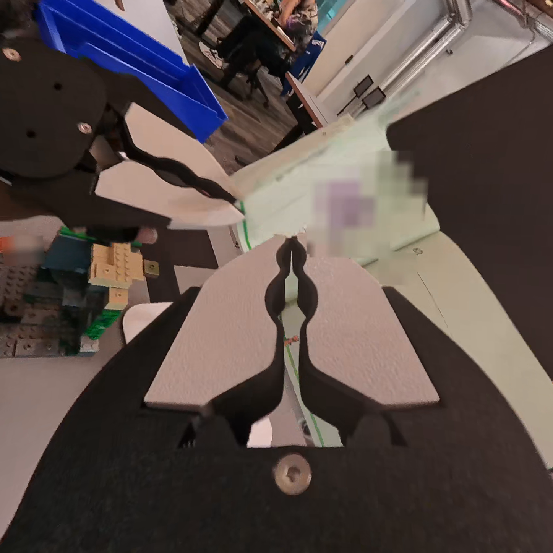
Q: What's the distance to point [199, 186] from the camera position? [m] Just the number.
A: 0.204
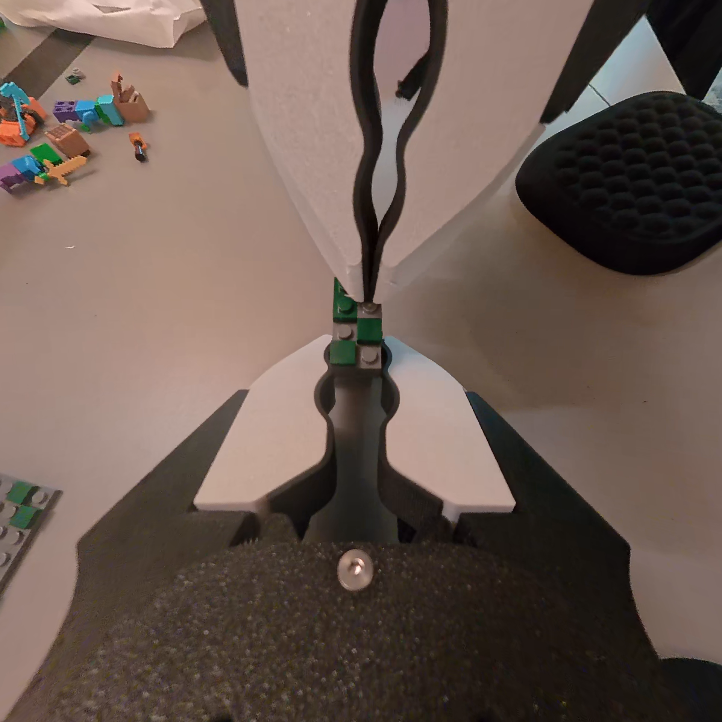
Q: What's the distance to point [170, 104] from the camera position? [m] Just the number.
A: 0.263
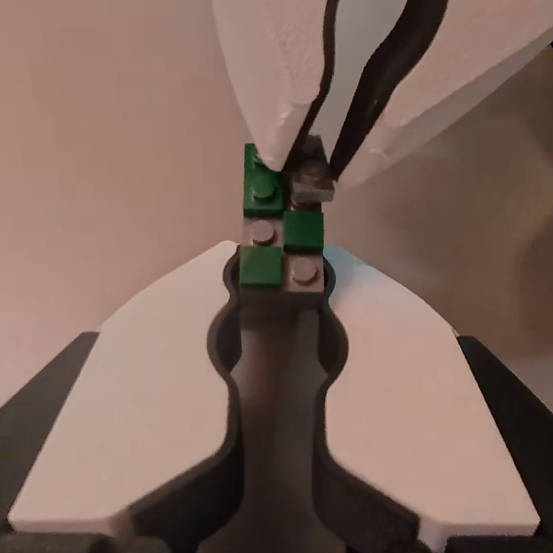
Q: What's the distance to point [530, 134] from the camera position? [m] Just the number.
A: 0.200
